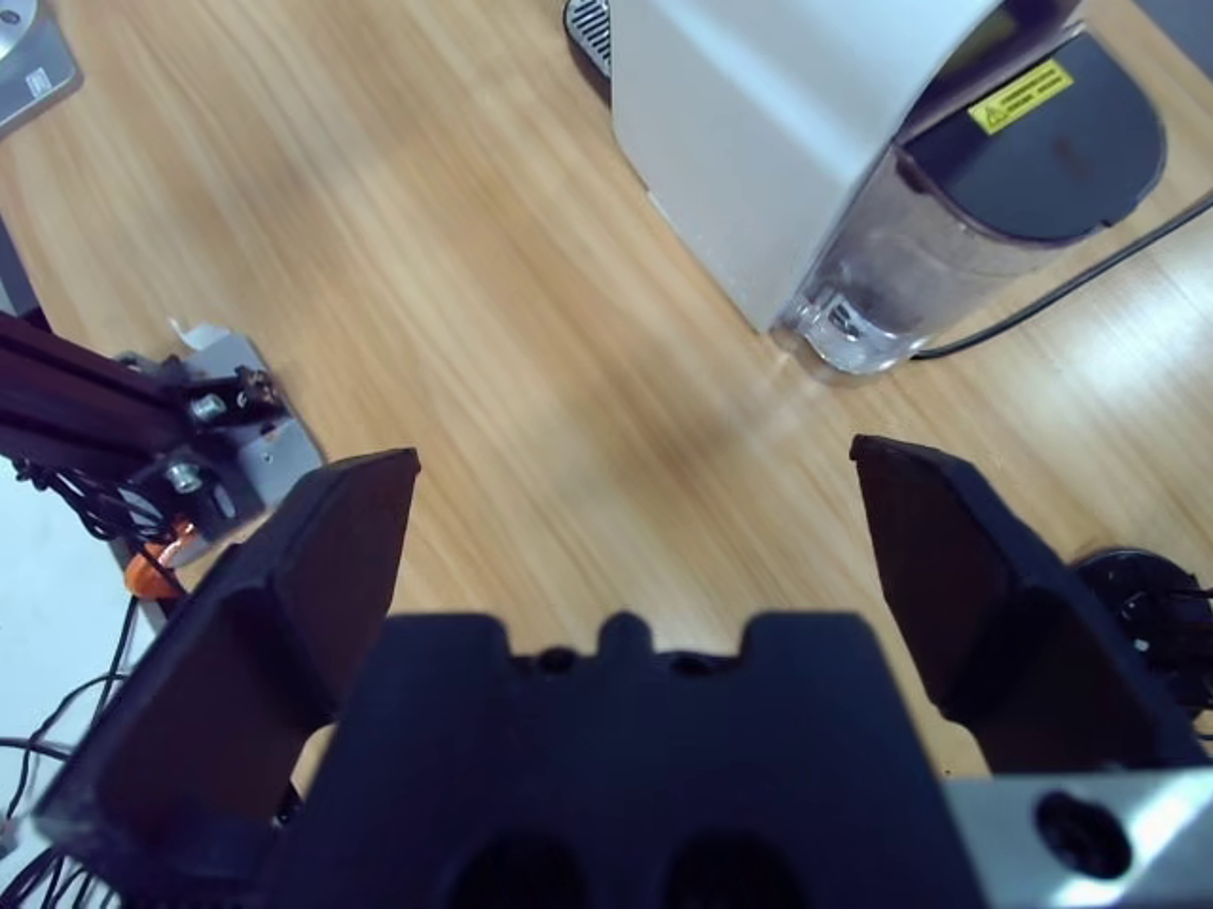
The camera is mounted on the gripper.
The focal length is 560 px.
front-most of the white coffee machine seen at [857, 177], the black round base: the white coffee machine
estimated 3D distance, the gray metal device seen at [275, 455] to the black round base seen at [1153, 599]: 52.8 centimetres
